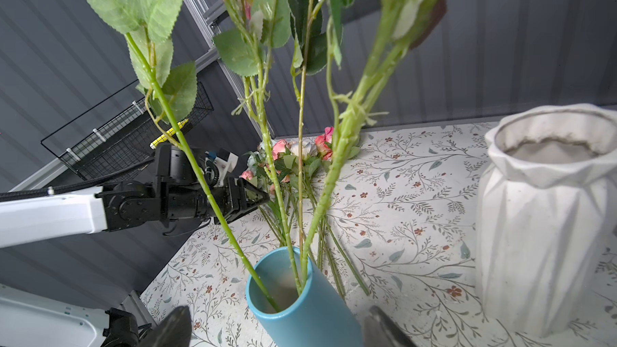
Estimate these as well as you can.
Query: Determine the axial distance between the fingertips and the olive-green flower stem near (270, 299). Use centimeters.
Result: around 10.6cm
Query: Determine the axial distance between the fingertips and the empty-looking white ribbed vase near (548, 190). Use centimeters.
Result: around 7.9cm
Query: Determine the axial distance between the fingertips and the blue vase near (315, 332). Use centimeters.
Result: around 6.9cm
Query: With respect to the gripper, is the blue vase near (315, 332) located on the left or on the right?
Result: right
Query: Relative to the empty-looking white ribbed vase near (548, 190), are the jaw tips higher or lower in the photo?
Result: lower
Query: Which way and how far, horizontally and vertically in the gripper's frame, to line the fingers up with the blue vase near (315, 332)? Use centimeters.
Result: right 3.6cm, down 11.6cm
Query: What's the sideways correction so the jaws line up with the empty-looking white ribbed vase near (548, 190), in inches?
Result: right 7.5in
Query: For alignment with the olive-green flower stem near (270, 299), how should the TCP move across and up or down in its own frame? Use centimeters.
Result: left 0.6cm, down 12.0cm
